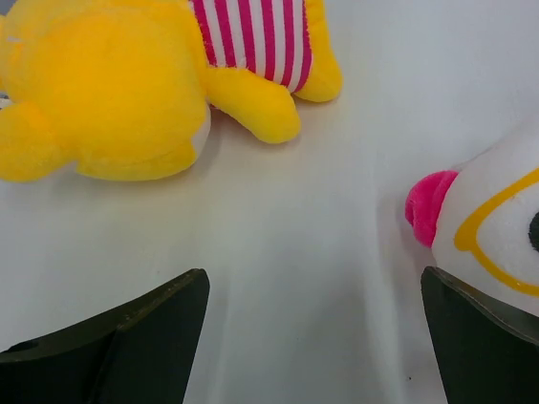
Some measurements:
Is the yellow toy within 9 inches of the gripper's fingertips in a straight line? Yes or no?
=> Yes.
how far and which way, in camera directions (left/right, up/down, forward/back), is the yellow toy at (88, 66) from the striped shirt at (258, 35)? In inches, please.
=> left: 2.8, then down: 1.2, then back: 1.3
